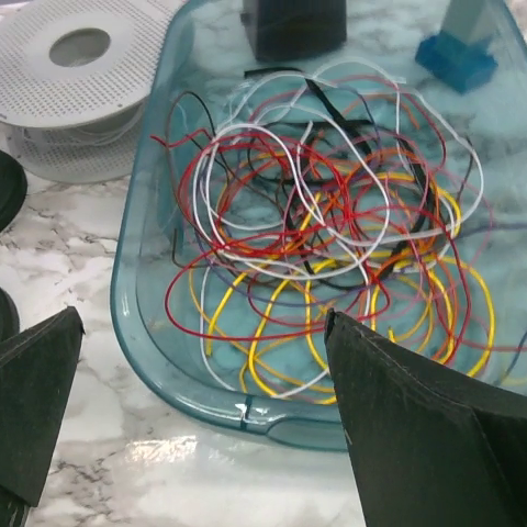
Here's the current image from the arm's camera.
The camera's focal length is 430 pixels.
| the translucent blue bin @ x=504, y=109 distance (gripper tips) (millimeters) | 370 |
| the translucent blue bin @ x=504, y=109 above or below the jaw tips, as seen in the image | above |
